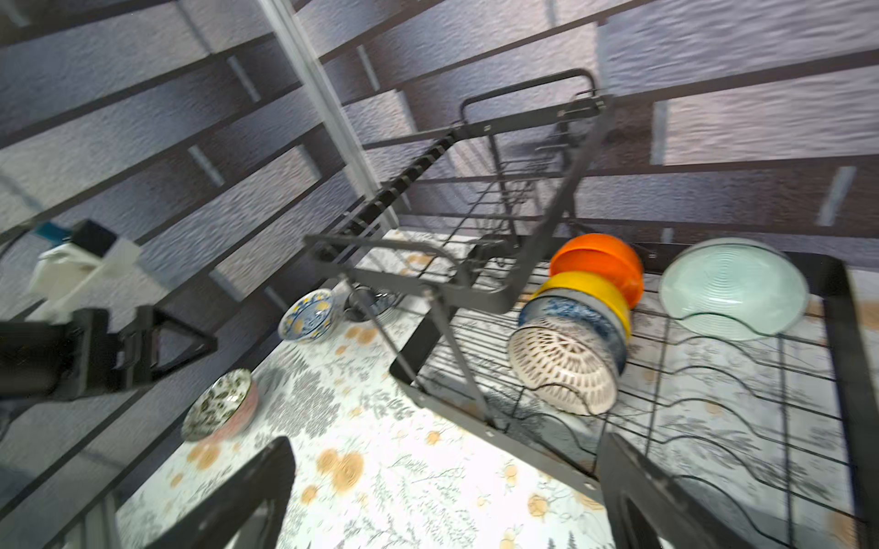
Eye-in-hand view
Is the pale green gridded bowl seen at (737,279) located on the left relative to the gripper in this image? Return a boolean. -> false
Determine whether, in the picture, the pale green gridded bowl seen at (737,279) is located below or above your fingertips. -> above
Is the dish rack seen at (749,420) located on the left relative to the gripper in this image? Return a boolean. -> false
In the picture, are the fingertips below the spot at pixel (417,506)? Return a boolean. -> false
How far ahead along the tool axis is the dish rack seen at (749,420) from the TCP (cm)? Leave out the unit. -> 14.1
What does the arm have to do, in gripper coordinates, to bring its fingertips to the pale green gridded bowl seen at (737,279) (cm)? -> 30.7 right, 5.9 down, 22.9 forward
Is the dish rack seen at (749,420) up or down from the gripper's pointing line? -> down
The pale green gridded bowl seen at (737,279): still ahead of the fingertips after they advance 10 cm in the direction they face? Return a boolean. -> true
